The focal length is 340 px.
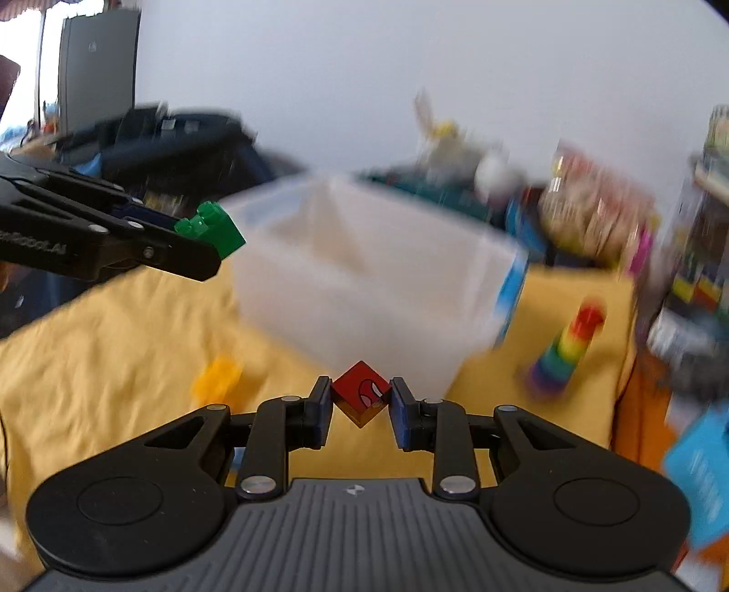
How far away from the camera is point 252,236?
10.06 inches

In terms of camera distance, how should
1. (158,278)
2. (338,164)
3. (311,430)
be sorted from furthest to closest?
(338,164), (158,278), (311,430)

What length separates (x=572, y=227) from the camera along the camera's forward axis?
45.7 centimetres

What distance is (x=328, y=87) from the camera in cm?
81.1

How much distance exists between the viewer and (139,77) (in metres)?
1.438

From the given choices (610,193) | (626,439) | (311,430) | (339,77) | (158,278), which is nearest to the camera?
(311,430)

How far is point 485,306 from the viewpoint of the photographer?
337mm

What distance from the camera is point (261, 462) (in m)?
0.064

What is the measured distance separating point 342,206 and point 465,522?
0.386 meters

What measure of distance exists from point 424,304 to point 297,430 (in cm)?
31.3

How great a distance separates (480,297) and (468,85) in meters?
0.555

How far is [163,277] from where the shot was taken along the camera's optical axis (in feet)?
1.297

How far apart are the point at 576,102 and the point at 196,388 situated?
30.45 inches

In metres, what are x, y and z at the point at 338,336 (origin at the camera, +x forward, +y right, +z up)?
(0.272, -0.019, -0.024)

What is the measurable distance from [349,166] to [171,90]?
1.236 m

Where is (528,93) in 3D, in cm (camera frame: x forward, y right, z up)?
(53.6, 34.4, 43.9)

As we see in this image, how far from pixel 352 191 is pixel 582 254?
385 millimetres

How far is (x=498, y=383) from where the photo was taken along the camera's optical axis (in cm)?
34.6

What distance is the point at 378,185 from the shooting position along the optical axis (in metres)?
0.655

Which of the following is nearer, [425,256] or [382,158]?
[425,256]

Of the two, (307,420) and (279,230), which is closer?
(307,420)

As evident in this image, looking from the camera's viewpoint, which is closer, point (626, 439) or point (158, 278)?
point (626, 439)

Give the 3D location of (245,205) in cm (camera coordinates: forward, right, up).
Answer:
(30.8, -11.3, 9.8)
